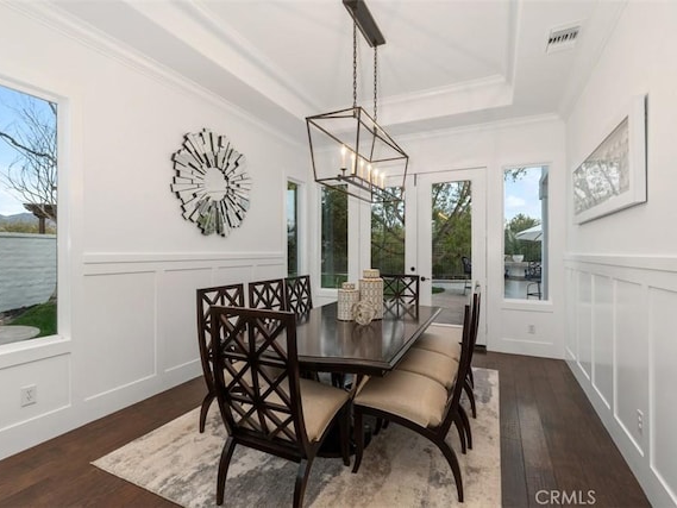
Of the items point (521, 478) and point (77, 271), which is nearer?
point (521, 478)

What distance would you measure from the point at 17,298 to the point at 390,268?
149 inches

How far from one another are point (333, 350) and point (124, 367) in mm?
1884

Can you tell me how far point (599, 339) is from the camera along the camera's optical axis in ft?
8.46

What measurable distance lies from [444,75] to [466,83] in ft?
1.09

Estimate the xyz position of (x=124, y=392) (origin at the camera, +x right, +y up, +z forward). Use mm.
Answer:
(-1648, -1061, 2675)

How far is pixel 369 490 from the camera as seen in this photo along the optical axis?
1756mm

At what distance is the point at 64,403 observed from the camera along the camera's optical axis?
2302 mm

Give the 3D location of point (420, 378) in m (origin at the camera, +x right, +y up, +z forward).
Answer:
(0.48, -0.73, 2.04)

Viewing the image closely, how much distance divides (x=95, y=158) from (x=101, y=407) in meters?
1.79

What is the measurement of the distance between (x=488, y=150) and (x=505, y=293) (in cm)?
172

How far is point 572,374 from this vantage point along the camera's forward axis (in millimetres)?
3393

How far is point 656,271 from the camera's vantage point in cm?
165

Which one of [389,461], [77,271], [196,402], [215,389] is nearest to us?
[215,389]

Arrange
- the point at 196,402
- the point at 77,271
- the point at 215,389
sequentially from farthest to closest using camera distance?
the point at 196,402 > the point at 77,271 > the point at 215,389

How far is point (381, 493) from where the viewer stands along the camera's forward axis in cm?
174

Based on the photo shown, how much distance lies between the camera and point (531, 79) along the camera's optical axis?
3147 mm

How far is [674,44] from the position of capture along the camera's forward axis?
154cm

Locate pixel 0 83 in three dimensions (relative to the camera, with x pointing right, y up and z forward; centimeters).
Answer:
(-202, 101, 207)

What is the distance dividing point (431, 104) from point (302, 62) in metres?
1.57

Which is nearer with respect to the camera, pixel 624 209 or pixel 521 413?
pixel 624 209

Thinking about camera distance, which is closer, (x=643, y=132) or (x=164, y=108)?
(x=643, y=132)

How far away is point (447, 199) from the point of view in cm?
447
